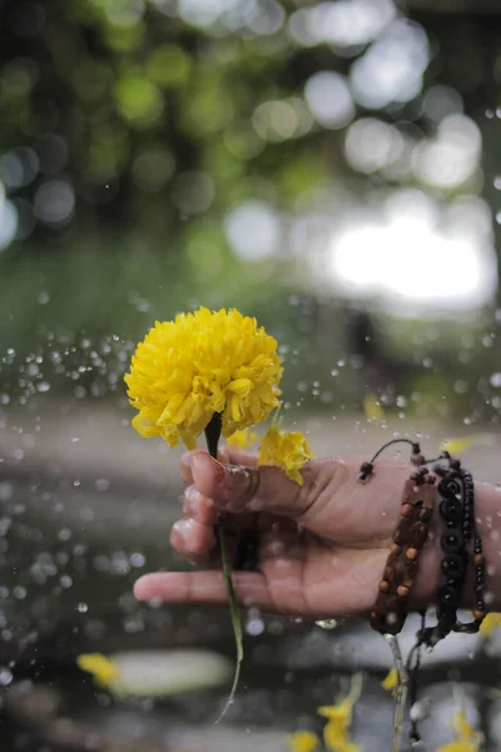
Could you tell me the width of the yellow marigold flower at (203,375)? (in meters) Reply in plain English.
A gripper closing on the yellow marigold flower at (203,375) needs an opening of about 0.055m.
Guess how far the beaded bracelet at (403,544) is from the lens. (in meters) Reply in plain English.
The beaded bracelet at (403,544) has a depth from the camera of 0.436m.
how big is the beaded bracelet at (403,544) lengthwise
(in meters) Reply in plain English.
Along its longest axis, the beaded bracelet at (403,544) measures 0.076m.
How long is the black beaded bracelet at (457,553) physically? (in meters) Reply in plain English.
Lengthwise, the black beaded bracelet at (457,553) comes in at around 0.069m.
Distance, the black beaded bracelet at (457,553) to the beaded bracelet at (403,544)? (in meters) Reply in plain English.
The Euclidean distance from the black beaded bracelet at (457,553) to the beaded bracelet at (403,544) measures 0.023m.
